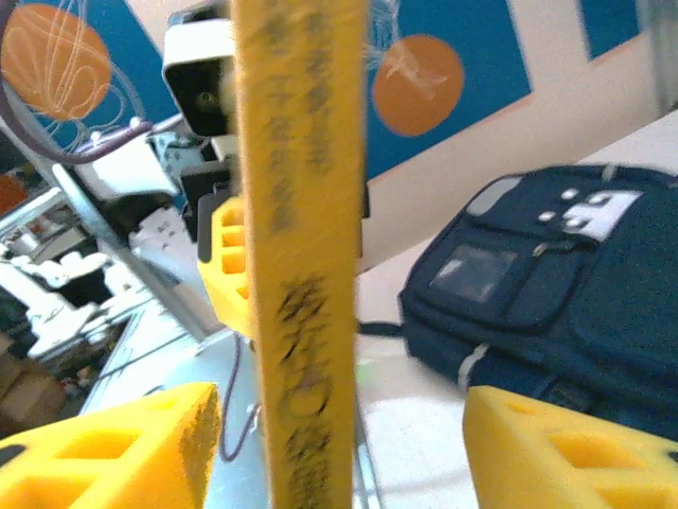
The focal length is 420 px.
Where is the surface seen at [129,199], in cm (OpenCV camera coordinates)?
(-24.7, -6.5, 49.3)

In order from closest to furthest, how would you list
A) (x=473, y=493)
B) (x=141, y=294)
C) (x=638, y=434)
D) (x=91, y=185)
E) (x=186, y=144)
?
(x=638, y=434), (x=186, y=144), (x=473, y=493), (x=91, y=185), (x=141, y=294)

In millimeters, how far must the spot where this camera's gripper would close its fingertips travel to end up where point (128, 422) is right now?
44

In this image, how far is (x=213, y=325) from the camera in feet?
2.75

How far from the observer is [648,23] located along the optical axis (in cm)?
72.1

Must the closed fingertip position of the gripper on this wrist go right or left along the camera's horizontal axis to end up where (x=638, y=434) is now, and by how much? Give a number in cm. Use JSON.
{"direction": "right", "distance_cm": 4.9}

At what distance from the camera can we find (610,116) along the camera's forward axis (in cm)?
78.6

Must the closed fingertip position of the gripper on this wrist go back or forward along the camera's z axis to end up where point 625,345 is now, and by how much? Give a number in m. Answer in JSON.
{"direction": "forward", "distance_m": 0.250}

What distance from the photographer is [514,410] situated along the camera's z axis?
77 mm

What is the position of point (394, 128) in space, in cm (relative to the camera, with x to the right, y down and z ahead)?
(10.3, -22.4, 74.2)

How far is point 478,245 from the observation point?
522mm

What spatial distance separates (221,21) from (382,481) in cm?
43.1

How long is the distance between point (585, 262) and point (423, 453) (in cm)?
26.0

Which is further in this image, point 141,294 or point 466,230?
point 141,294

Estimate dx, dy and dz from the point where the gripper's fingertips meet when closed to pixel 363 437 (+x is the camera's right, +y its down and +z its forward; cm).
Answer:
(3.0, 18.0, 39.1)

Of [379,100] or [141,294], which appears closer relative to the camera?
[379,100]

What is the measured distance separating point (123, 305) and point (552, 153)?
116.1 cm

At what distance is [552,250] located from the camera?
0.46 metres

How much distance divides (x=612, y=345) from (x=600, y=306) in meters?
0.04

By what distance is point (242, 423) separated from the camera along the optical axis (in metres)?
0.61

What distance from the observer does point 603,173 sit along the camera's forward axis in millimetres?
563

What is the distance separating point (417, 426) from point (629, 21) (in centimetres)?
77.2

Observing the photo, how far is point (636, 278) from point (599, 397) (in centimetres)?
11.7

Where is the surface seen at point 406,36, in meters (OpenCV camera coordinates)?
(0.114, -0.358, 0.680)

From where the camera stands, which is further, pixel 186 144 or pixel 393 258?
pixel 393 258

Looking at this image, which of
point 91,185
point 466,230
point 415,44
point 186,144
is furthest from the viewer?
point 415,44

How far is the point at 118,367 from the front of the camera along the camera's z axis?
94.9cm
